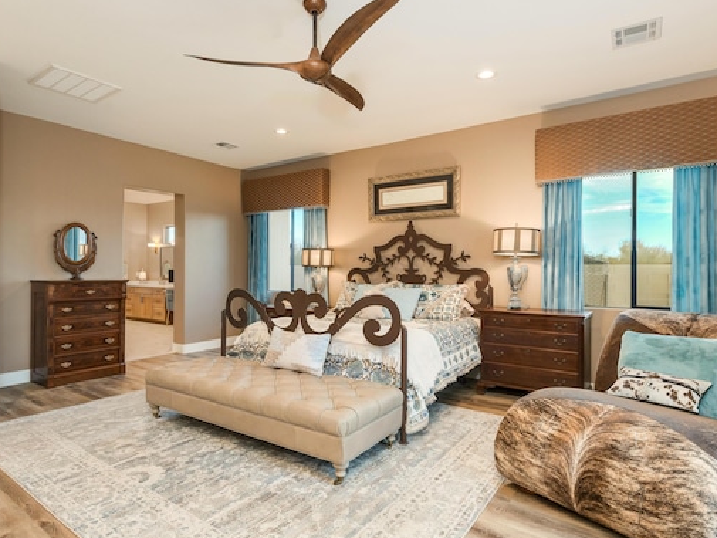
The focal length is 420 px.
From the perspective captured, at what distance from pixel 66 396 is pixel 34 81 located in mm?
3072

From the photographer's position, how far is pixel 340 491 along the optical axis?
8.01 ft

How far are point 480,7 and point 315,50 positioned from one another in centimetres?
114

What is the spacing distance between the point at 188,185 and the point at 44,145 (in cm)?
193

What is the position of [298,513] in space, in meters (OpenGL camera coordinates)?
(-0.32, -1.31, -2.22)

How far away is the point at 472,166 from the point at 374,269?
1836 mm

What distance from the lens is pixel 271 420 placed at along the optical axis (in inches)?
108

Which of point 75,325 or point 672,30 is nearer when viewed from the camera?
point 672,30

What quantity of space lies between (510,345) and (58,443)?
13.1ft

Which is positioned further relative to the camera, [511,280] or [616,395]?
[511,280]

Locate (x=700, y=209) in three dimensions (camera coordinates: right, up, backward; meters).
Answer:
(3.09, 0.54, -3.86)

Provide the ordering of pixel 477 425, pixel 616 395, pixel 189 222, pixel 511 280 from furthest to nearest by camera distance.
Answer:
pixel 189 222, pixel 511 280, pixel 477 425, pixel 616 395

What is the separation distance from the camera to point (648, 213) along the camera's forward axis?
13.8 feet

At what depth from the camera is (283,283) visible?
7.04 meters

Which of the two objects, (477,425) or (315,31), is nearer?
(315,31)

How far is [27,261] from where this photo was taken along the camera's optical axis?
15.6 feet

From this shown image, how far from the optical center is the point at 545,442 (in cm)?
231

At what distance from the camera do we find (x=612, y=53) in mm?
3390

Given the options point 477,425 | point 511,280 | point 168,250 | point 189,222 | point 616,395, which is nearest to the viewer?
point 616,395

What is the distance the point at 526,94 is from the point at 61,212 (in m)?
5.48

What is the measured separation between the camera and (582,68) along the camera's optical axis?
12.0ft

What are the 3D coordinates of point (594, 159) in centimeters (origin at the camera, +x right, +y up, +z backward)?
(236, 110, -426)

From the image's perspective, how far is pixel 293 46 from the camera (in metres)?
3.25
